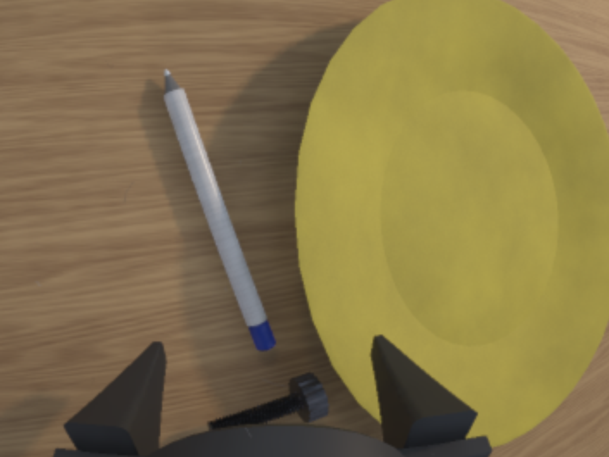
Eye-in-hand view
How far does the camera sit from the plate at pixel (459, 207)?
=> 21.9 centimetres
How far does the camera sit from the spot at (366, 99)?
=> 18.8 centimetres
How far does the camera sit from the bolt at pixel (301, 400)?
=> 17.3 centimetres
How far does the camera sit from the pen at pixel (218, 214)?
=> 16.8 centimetres
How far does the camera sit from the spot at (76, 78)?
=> 15.4 centimetres
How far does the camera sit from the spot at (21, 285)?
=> 14.5 centimetres
